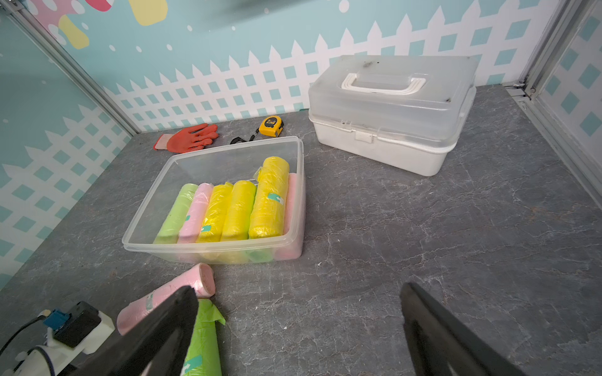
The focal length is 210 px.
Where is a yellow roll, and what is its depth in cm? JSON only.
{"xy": [266, 226], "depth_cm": 29.5}
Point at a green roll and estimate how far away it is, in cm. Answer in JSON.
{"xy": [174, 221], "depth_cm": 40.5}
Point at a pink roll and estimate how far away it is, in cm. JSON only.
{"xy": [197, 278], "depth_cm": 32.4}
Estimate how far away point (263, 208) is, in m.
0.309
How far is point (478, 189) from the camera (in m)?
0.346
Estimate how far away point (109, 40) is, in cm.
58.9
